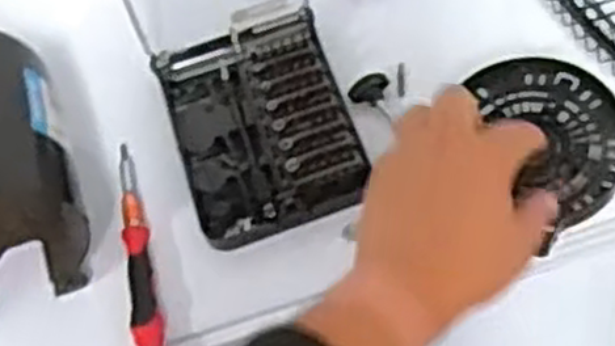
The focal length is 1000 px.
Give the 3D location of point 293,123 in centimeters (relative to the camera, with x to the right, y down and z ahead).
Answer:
(-0.8, -3.1, 62.9)

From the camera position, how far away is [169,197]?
2.123 ft

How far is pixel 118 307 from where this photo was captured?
0.596m

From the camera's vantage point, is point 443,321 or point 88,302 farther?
point 88,302

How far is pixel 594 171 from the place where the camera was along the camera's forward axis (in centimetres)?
57.5

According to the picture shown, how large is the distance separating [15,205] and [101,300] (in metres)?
0.113

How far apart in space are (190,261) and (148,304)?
0.042 metres

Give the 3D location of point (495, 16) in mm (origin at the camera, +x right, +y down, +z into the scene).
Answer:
(134, -112, 701)

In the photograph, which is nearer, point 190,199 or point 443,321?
point 443,321

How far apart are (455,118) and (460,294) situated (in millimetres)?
103

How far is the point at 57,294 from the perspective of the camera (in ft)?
2.046

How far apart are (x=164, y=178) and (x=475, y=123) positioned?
227mm

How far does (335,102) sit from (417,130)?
14.1 cm

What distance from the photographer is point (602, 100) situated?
0.595m

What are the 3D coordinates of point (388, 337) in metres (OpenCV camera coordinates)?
(0.035, 0.069, 0.422)

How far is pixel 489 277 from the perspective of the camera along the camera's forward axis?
468mm

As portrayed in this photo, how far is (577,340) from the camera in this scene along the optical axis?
134.4cm

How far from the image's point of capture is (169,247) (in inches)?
24.87

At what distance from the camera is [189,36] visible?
2.459 ft

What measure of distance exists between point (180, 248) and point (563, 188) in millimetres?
238
